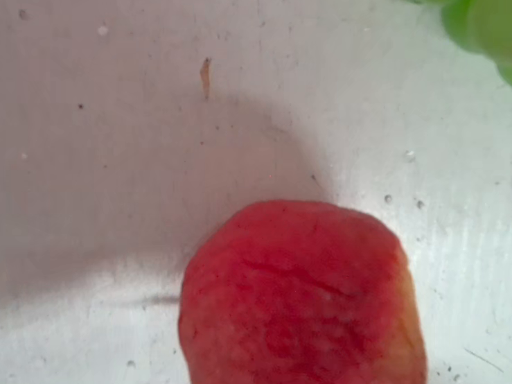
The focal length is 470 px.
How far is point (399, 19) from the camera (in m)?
0.122
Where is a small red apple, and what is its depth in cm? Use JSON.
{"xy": [302, 344], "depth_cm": 8.5}
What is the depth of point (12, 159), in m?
0.111
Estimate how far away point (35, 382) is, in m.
0.128
